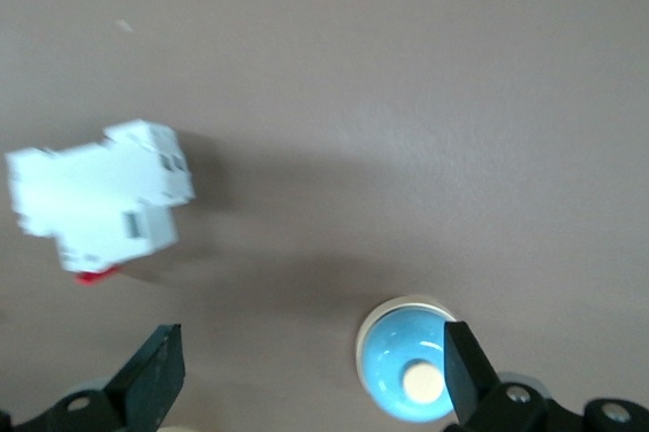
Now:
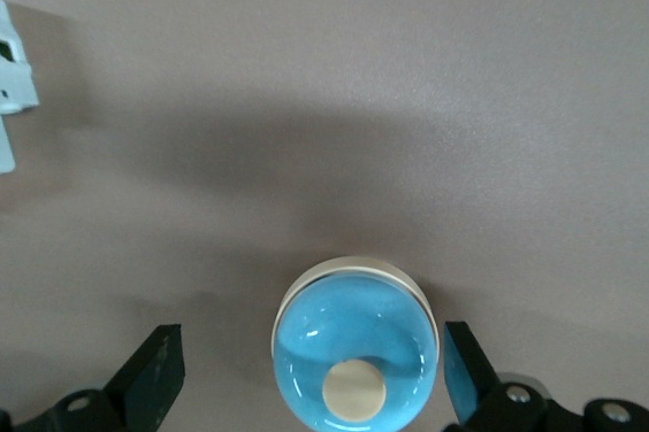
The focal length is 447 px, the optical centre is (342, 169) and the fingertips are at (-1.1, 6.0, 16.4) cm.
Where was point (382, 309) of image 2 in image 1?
[433, 330]
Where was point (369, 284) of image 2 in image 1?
[423, 314]
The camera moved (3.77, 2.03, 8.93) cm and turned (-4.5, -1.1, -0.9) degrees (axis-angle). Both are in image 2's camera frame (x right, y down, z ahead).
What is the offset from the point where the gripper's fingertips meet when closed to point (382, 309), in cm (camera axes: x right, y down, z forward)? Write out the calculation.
In image 1: (433, 330)
Lens distortion: small
With the camera's turn undone = (433, 330) rotated by (4.5, 1.1, 0.9) degrees = (437, 293)
Shift in x = 437 − 382 = 55 px
Pixels from centre = 437 − 342 = 95 px
Depth = (focal length × move right − pixels from centre × move ahead) / shift = (447 × 3.77 − 95 × 8.93) / 55 = (1685.19 − 848.35) / 55 = 836.84 / 55 = 15.2 cm
Right of the camera = (x − centre x) × depth / focal length = (382 − 342) × 15.2 / 447 = 1.4 cm
Down from the camera = (y − centre y) × depth / focal length = (309 − 169) × 15.2 / 447 = 4.8 cm
Offset = (right, down, depth) − fingertips = (1.4, 4.8, 15.2) − (-1.1, 6.0, 16.4) = (2.5, -1.2, -1.2) cm
Between the fingers? maybe
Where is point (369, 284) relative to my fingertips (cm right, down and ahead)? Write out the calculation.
In image 1: (423, 314)
Lens distortion: small
With the camera's turn undone = (423, 314) rotated by (4.5, 1.1, 0.9) degrees = (428, 278)
Shift in x = 428 − 369 = 59 px
Pixels from centre = 428 − 342 = 86 px
Depth = (focal length × move right − pixels from centre × move ahead) / shift = (447 × 3.77 − 86 × 8.93) / 59 = (1685.19 − 767.98) / 59 = 917.21 / 59 = 15.5 cm
Right of the camera = (x − centre x) × depth / focal length = (369 − 342) × 15.5 / 447 = 0.9 cm
Down from the camera = (y − centre y) × depth / focal length = (284 − 169) × 15.5 / 447 = 4.0 cm
Offset = (right, down, depth) − fingertips = (0.9, 4.0, 15.5) − (-1.1, 6.0, 16.4) = (2.0, -2.0, -0.9) cm
Between the fingers? no
